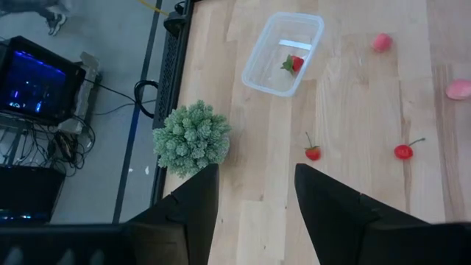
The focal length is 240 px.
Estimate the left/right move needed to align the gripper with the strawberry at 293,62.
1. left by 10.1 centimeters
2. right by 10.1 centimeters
2.

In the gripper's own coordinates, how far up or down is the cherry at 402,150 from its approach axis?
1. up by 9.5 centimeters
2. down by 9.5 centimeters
2.

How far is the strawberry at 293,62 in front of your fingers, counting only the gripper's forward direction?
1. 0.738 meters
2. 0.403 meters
2.

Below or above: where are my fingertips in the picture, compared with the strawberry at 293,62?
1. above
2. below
2.

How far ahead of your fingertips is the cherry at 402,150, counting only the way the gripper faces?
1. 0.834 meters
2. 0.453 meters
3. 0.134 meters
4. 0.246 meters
4.

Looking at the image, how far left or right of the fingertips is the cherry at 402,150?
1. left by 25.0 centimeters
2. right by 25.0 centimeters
2.

